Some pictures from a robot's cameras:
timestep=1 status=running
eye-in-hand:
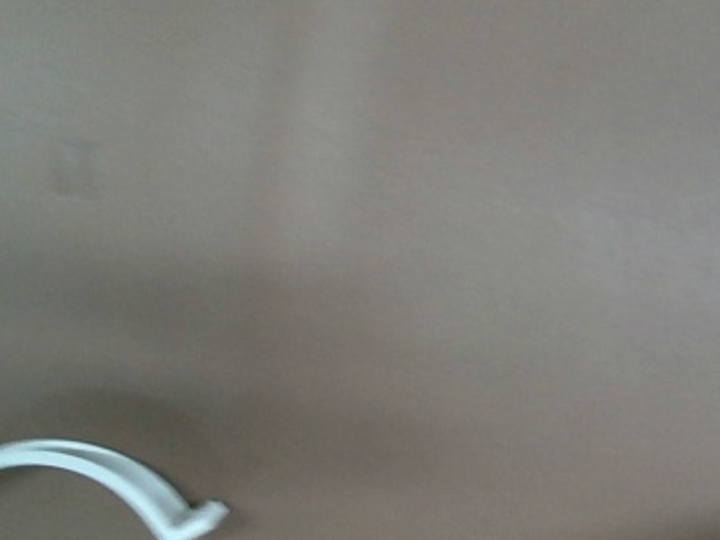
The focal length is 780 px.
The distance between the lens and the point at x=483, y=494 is 42.2 cm.
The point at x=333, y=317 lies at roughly 42.2 cm from the camera.
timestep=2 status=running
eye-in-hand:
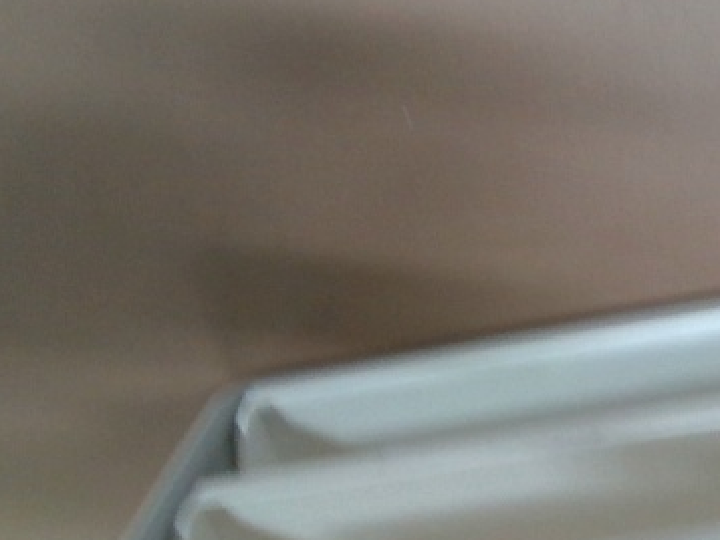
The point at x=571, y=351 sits 30.2 cm from the camera.
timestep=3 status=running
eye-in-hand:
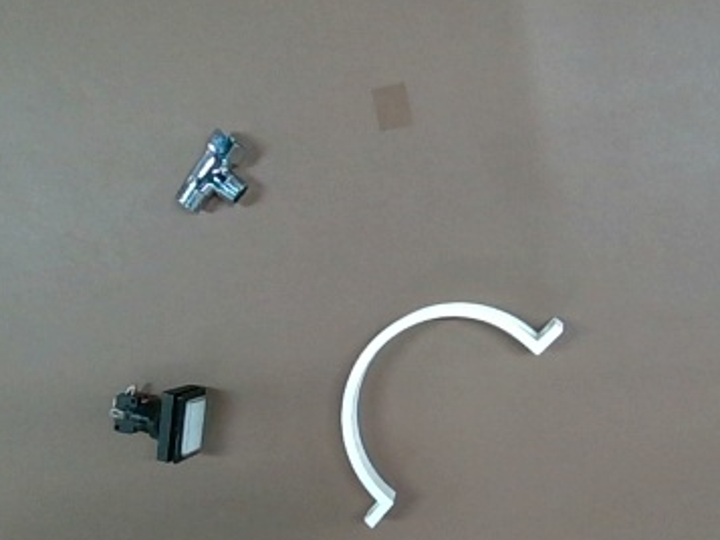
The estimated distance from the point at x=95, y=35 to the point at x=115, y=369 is 23.5 cm.
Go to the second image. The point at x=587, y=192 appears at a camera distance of 29.5 cm.
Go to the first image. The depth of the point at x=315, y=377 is 42.4 cm.
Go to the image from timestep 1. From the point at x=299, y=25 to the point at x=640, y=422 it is 28.0 cm.
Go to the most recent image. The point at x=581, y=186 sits 53.5 cm from the camera.
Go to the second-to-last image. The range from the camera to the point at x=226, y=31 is 29.7 cm.
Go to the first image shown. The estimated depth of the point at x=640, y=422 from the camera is 41.5 cm.
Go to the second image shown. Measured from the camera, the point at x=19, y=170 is 33.3 cm away.
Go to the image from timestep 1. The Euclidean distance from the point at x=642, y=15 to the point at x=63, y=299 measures 33.9 cm.
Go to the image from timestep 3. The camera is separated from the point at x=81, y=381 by 59.6 cm.
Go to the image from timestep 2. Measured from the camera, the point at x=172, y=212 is 32.9 cm away.
